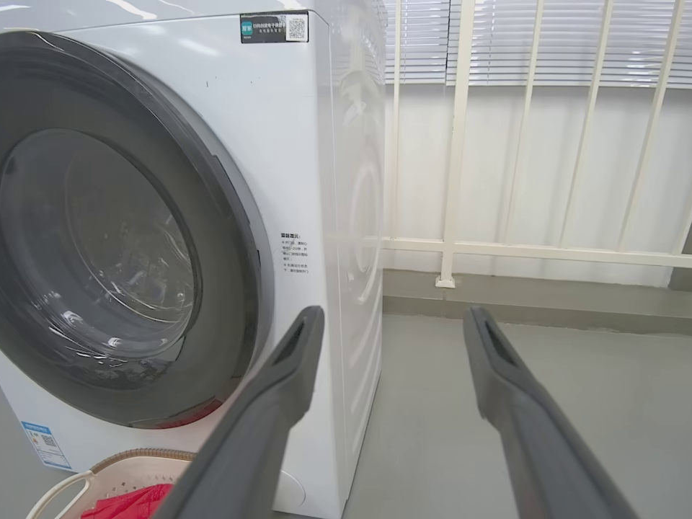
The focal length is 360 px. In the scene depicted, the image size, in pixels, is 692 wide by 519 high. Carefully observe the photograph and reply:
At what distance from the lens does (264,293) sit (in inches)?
16.31

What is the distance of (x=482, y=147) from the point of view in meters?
1.269

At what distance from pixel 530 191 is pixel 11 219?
54.24 inches

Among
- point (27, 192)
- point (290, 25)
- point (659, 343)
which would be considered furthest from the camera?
point (659, 343)

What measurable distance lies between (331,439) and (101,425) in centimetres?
40.0

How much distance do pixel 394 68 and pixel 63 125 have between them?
1.120m

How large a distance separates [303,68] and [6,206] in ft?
1.505

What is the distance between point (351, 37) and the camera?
449mm

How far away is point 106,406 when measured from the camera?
526 millimetres

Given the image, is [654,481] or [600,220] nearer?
[654,481]

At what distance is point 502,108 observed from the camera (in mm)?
1222

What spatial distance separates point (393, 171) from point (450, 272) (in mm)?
434

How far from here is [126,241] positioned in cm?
51.7

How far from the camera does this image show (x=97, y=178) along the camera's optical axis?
47.8 centimetres

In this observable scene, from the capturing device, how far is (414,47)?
1.258 metres

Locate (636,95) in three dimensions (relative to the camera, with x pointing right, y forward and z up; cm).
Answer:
(96.5, 110.6, 55.2)

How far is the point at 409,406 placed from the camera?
0.843 m

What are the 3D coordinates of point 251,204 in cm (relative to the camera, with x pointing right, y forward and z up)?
(-10.2, 40.0, 5.9)

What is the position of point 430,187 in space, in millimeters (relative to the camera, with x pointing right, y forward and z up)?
(319, 1343, 274)

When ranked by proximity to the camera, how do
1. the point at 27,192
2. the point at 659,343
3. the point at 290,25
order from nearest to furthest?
the point at 290,25 < the point at 27,192 < the point at 659,343

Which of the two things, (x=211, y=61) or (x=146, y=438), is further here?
(x=146, y=438)

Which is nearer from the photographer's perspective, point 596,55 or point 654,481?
point 654,481

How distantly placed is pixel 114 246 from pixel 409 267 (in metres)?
1.124
